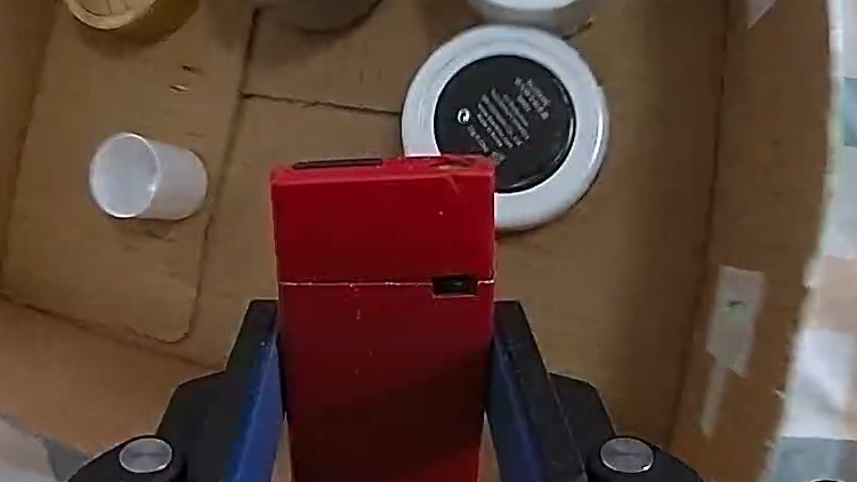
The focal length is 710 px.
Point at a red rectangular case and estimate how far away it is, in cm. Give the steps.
Pixel: (380, 334)
Opposite edges: (279, 339), (492, 339)
Apparent size = 492 − 279 = 213 px
True size ≈ 3.5 cm
Distance from the camera = focal length × true size ÷ apparent size = 710 × 3.5 ÷ 213 = 11.7 cm
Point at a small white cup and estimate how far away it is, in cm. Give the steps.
Pixel: (140, 177)
Opposite edges: (146, 221), (149, 141)
Apparent size = √((149 − 146)² + (221 − 141)²) = 80 px
True size ≈ 3.1 cm
Distance from the camera = focal length × true size ÷ apparent size = 710 × 3.1 ÷ 80 = 27.5 cm
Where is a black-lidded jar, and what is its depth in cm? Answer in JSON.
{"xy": [519, 107], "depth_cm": 23.6}
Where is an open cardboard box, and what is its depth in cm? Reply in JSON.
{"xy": [777, 1], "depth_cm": 18.5}
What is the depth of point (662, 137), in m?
0.250
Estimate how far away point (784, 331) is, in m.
0.146
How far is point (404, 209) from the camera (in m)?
0.108
